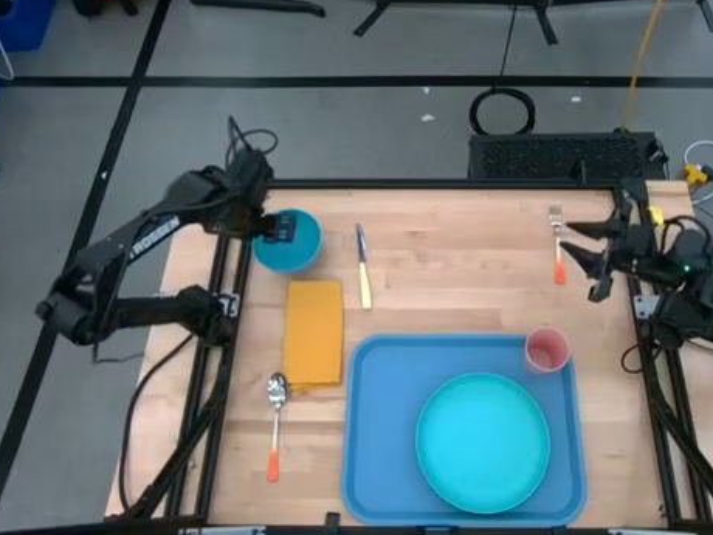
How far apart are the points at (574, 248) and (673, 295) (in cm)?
24.9
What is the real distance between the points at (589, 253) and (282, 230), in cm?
55.7
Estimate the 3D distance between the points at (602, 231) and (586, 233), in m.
0.028
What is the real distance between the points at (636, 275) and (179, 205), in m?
0.743
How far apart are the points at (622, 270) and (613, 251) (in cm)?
3.7
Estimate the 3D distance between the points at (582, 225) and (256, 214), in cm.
59.0
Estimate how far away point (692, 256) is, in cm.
74.4
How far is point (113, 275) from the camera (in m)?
0.682
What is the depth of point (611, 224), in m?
0.835
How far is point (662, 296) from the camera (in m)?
0.942
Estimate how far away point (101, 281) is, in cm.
66.8
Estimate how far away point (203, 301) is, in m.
0.900
